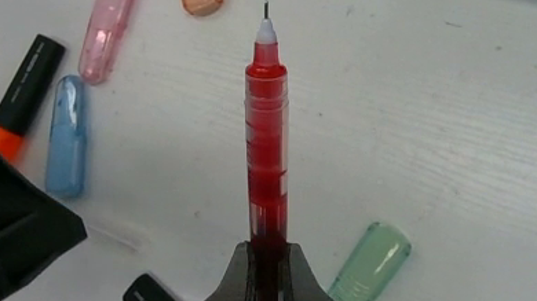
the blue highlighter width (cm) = 2.5
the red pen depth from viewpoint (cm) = 11.5
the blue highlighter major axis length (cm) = 8.5
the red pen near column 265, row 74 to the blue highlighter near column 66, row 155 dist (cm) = 28.8
